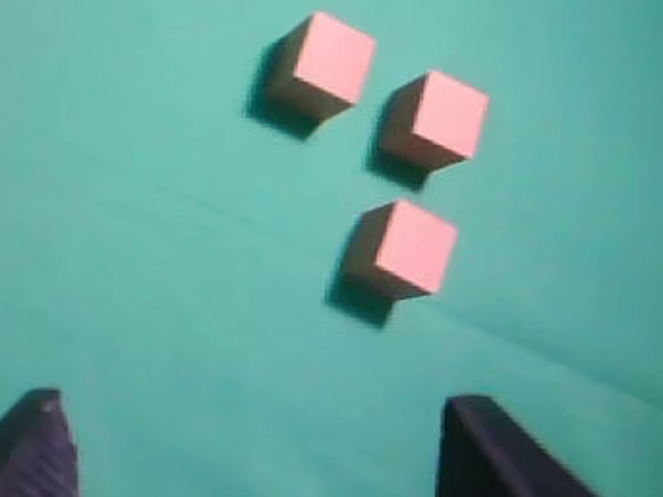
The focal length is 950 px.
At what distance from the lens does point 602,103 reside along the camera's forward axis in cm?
47.7

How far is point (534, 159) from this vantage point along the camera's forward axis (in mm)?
453

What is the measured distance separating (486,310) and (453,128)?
8.4 cm

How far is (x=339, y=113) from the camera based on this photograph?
39.2cm

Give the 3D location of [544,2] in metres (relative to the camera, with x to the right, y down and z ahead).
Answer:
(0.104, -0.121, 0.469)

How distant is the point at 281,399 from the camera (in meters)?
0.378

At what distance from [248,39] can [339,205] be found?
8.0cm

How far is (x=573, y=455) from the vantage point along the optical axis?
43.9cm

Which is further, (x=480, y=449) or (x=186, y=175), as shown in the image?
(x=186, y=175)

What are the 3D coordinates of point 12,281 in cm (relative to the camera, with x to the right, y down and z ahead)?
(-11.5, 1.2, 33.6)

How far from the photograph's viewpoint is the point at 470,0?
17.69 inches

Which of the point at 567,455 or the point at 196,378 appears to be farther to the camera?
the point at 567,455

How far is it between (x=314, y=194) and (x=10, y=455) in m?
0.306

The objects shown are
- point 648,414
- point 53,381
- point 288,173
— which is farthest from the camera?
point 648,414

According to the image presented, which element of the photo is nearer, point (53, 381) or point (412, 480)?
point (53, 381)

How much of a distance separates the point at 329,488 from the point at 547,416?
0.112 metres

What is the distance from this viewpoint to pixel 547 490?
9.5 centimetres

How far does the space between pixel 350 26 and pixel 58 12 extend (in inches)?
5.10

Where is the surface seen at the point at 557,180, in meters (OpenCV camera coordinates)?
(0.107, -0.032, 0.458)

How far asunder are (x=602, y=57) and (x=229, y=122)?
0.207m

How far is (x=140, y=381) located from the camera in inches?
13.90

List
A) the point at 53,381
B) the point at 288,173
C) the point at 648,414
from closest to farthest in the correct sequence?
the point at 53,381, the point at 288,173, the point at 648,414

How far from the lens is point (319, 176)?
1.312ft
